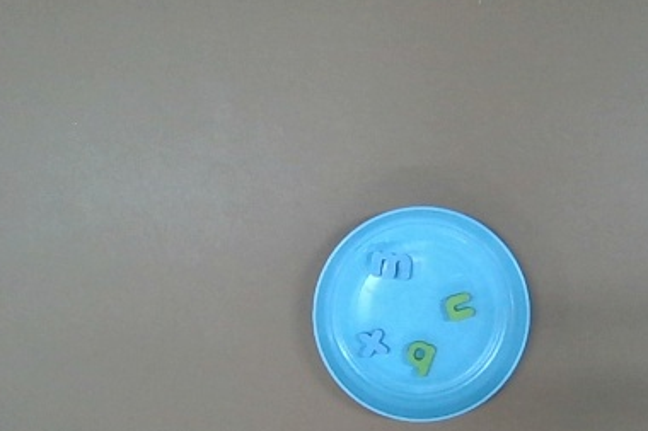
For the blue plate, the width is 19.8 cm.
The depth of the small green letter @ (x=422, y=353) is 63.2 cm.
